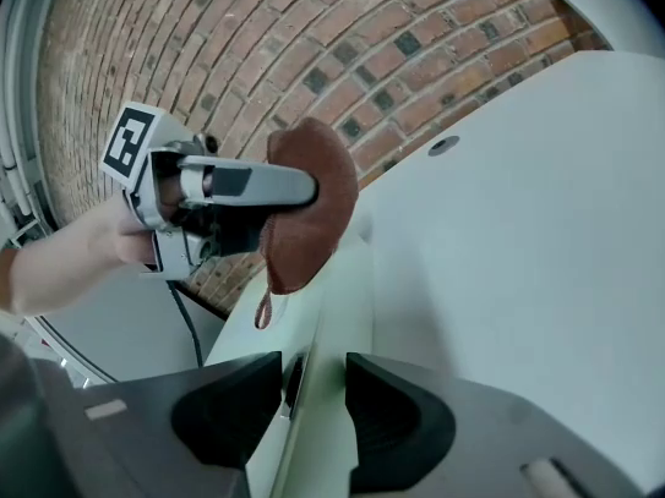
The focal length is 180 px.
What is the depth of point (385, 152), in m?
0.340
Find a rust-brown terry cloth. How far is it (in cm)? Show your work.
Pixel: (300, 239)
Edge pixels: (266, 221), (346, 227)
Apparent size = √((346 - 266)² + (227 - 221)²) = 80 px
Real size ≈ 6.7 cm
Depth = focal length · real size / apparent size = 180 · 6.7 / 80 = 15.1 cm
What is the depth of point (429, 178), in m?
0.223
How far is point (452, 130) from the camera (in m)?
0.244
